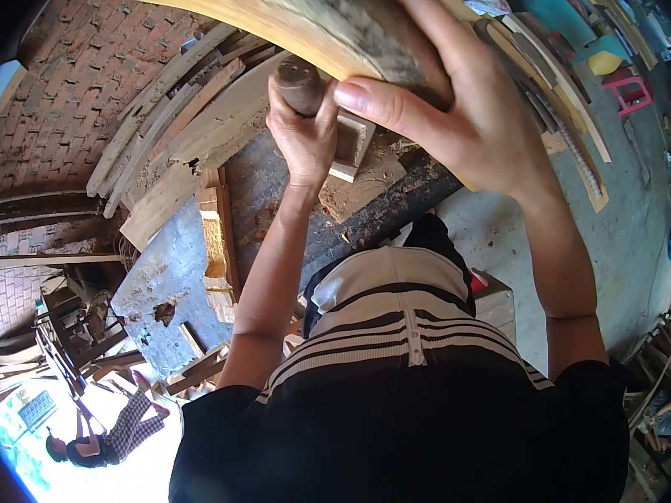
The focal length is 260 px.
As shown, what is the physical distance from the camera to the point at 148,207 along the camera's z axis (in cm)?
88.7

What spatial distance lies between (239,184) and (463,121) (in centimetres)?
60.9

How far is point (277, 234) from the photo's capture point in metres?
0.284

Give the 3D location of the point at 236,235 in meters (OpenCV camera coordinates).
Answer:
(-0.254, -0.042, 0.627)

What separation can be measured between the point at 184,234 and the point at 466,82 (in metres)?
0.753

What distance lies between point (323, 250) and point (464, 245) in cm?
92.4

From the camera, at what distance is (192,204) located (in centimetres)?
63.1

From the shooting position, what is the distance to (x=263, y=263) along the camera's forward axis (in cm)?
29.7

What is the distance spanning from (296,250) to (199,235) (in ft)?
1.587

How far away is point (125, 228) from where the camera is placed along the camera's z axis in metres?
0.888

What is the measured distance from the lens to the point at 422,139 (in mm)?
103

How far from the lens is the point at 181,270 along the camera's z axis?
0.678m

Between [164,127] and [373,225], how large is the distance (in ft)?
3.163

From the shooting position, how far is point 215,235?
0.628 meters

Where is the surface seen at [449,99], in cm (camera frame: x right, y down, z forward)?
(5.6, -7.7, 10.4)

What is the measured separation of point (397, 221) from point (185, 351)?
31.78 inches

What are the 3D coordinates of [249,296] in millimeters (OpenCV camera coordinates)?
(-106, 55, 301)

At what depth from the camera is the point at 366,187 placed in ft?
1.455
